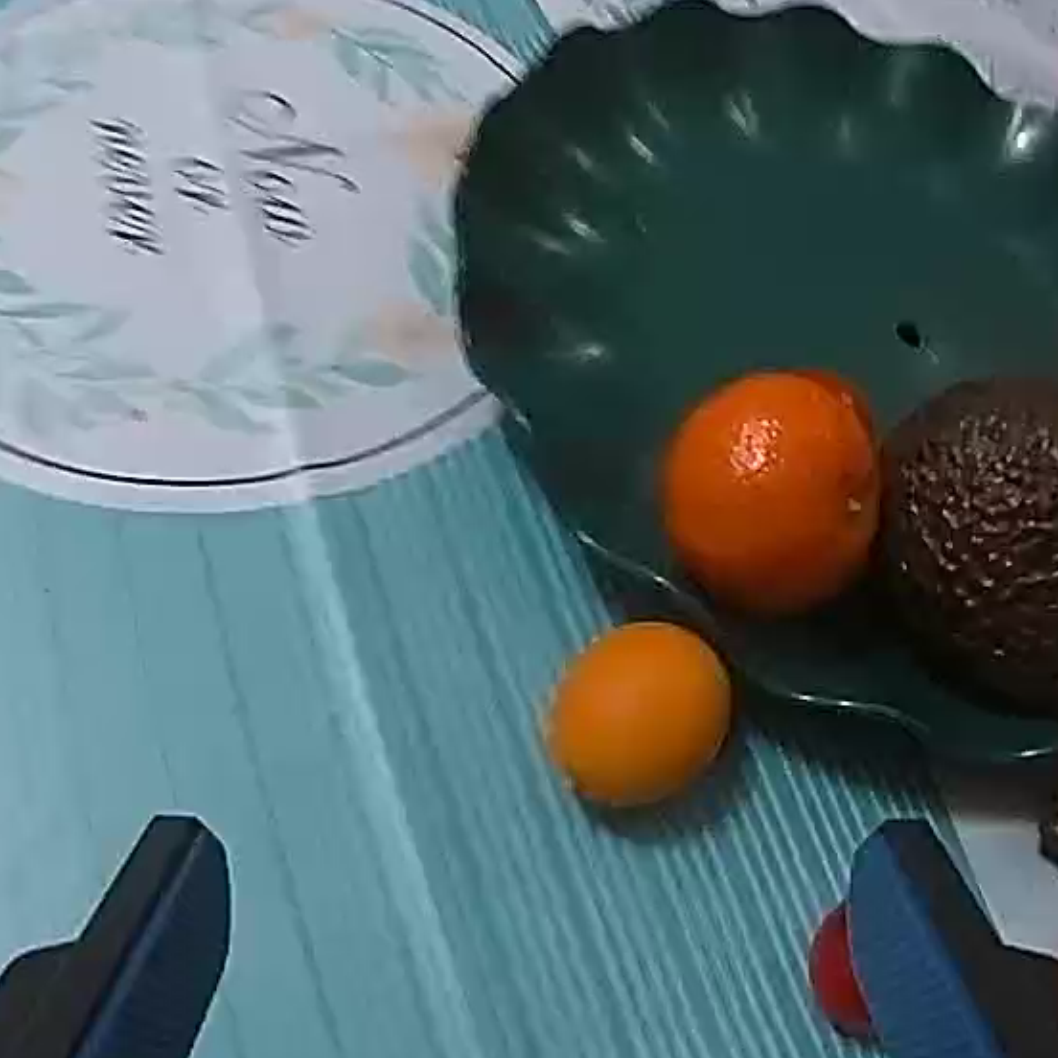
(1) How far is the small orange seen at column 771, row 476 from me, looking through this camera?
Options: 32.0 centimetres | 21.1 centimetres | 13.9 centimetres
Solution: 21.1 centimetres
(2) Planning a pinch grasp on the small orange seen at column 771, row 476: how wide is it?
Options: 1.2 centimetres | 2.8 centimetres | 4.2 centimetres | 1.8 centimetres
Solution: 4.2 centimetres
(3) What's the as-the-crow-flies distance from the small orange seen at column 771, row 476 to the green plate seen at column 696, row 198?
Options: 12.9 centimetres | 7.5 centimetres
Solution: 12.9 centimetres
